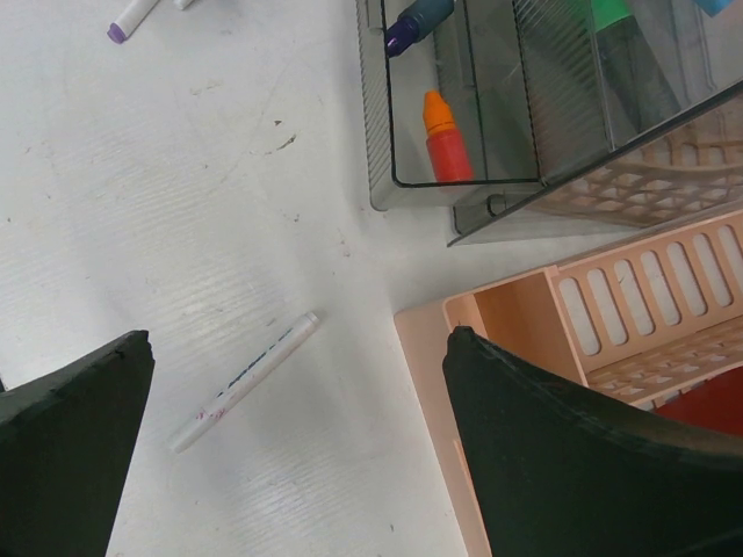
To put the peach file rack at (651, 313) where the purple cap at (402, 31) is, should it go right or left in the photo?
left
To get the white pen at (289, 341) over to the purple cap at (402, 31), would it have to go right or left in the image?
right
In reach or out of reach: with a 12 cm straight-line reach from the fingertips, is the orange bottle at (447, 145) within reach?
no
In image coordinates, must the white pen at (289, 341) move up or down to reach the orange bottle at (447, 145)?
up
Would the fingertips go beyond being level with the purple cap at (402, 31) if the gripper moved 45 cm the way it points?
yes
